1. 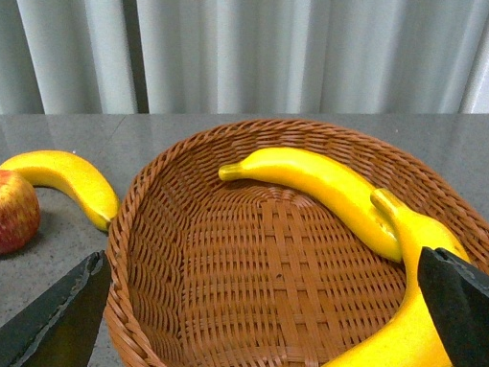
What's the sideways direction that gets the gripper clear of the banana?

Right.

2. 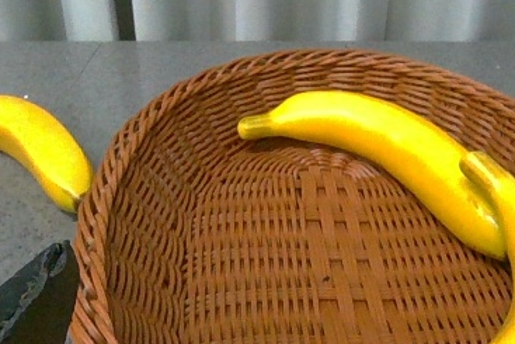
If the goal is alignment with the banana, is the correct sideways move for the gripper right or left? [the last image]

Left.

